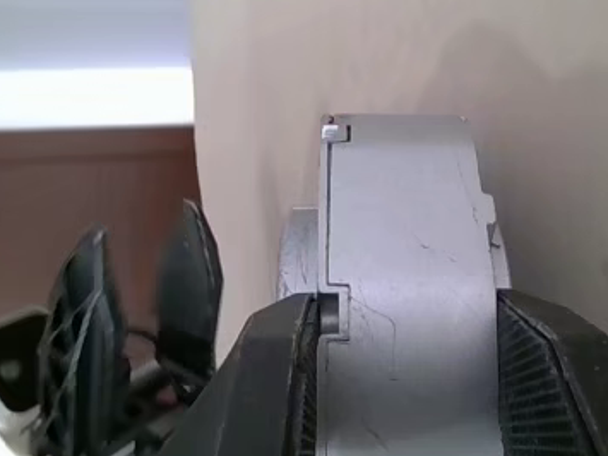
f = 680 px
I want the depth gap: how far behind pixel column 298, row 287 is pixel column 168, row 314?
182 mm.

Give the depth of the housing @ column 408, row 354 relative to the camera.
Depth: 89 mm.

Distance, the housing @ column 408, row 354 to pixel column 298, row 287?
approx 18 mm

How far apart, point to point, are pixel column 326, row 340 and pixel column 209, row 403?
Approximately 23 mm.

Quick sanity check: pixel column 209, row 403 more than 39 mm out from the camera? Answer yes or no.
Yes.

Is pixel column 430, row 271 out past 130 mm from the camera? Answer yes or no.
No.

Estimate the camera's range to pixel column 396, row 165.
Depth: 104 mm.

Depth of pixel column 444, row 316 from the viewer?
It's roughly 88 mm from the lens.

